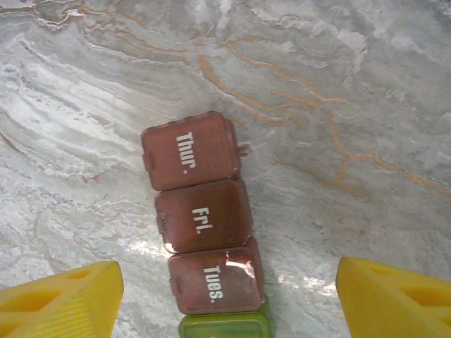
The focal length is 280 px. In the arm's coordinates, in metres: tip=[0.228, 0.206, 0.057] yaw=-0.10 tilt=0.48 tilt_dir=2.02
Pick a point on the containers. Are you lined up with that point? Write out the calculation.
Containers: at (205, 233)
Going straight down, the gripper lands at: (242, 252)
Offset right in the picture ≈ -0.016 m
Offset up in the picture ≈ 0.007 m
Picture right, in the arm's axes = (cos(yaw), sin(yaw)) = (cos(-0.10), sin(-0.10)) = (0.995, -0.100)
Picture up, in the arm's axes = (-sin(yaw), cos(yaw)) = (0.100, 0.995)
Move = offset right × picture right + offset up × picture up = -0.016 × (0.995, -0.100) + 0.007 × (0.100, 0.995) = (-0.015, 0.009) m
Target = tip + move = (0.228, 0.206) + (-0.015, 0.009) = (0.213, 0.215) m
Length of the move = √((-0.015)² + 0.009²) = 0.017 m
Lined up (within 0.02 m)? 0.017 < 0.02, so yes
